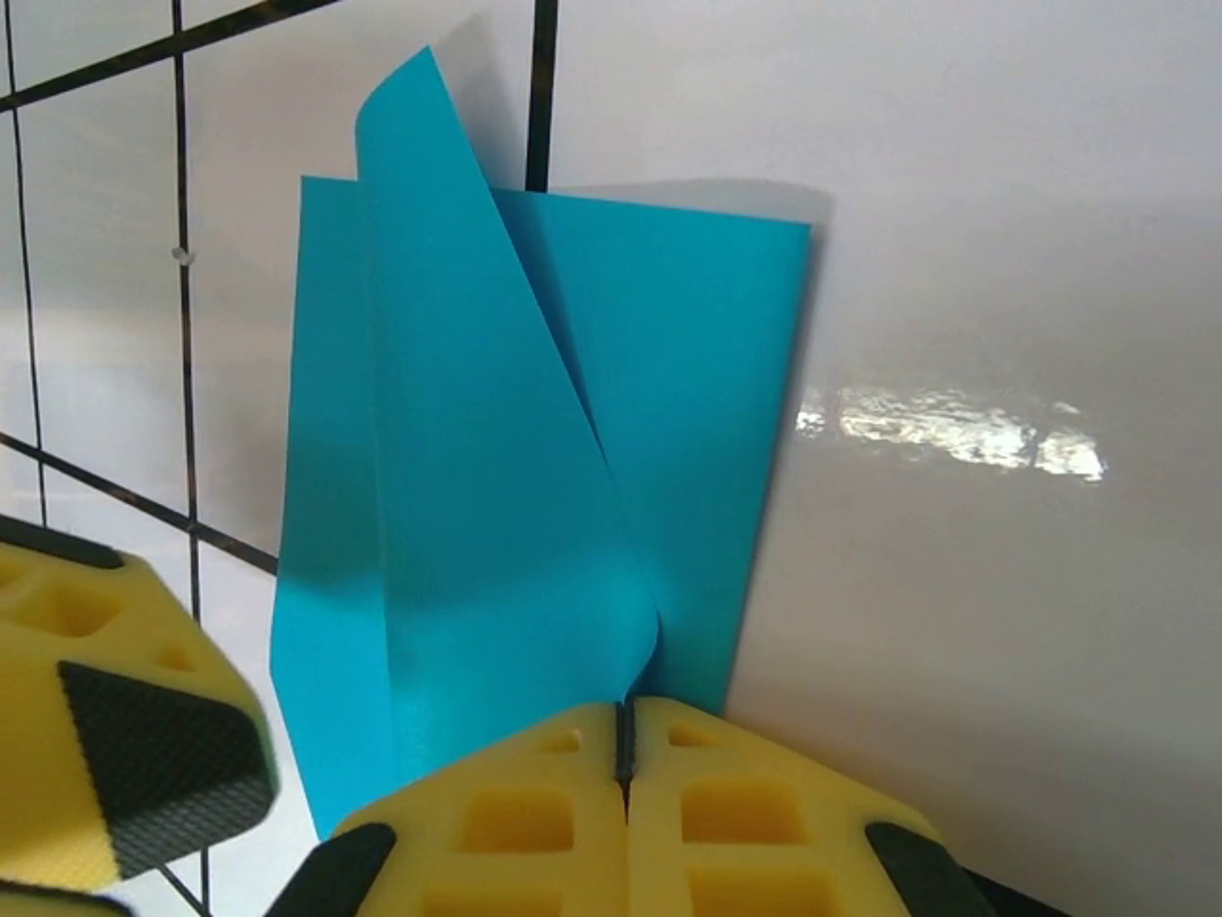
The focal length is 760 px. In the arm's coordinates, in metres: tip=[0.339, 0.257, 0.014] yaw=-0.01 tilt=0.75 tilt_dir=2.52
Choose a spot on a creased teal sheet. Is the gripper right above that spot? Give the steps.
Creased teal sheet: at (548, 377)
Spot straight below the gripper: (642, 736)
Offset right in the picture ≈ -0.007 m
Offset up in the picture ≈ 0.045 m
Picture right, in the arm's axes = (cos(yaw), sin(yaw)) = (cos(-0.01), sin(-0.01)) = (1.000, -0.010)
Picture up, in the arm's axes = (-sin(yaw), cos(yaw)) = (0.010, 1.000)
Move = offset right × picture right + offset up × picture up = -0.007 × (1.000, -0.010) + 0.045 × (0.010, 1.000) = (-0.007, 0.045) m
Goal = tip + move = (0.339, 0.257) + (-0.007, 0.045) = (0.332, 0.302) m
Distance to move = √((-0.007)² + 0.045²) = 0.046 m
Lined up (within 0.02 m)? 0.046 ≥ 0.02, so no
